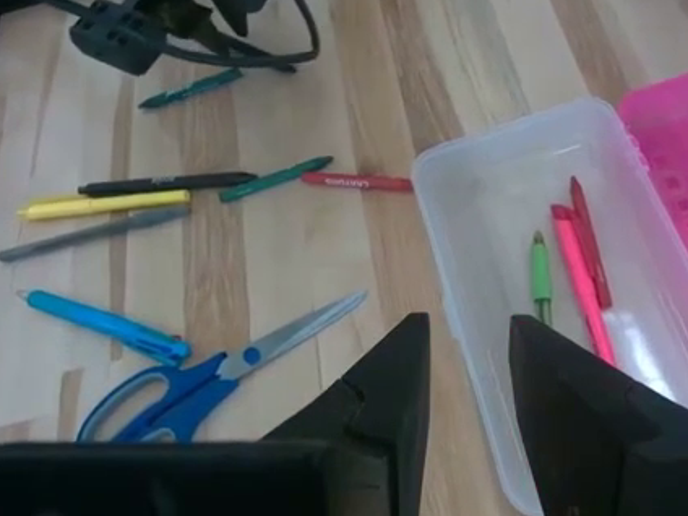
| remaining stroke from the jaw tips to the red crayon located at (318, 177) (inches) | 10.8 |
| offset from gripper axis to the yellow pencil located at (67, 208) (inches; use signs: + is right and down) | -10.9, 2.2 |
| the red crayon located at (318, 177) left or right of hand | left |
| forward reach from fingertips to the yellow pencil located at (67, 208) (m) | 0.282 |
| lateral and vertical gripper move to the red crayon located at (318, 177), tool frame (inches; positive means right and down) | -3.3, 1.2 |
